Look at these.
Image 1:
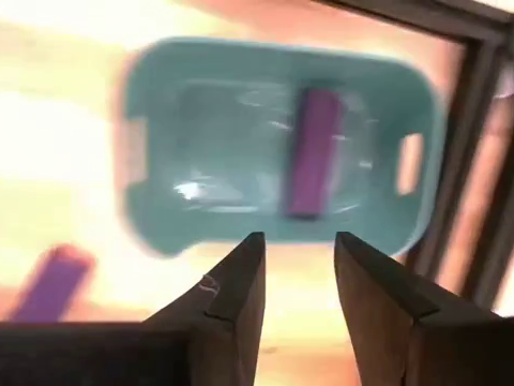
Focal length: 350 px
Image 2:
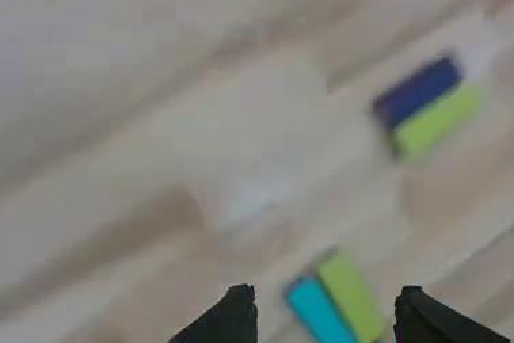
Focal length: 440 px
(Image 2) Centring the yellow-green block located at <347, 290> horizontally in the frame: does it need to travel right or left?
left
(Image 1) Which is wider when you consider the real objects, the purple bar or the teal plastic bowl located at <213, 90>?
the teal plastic bowl
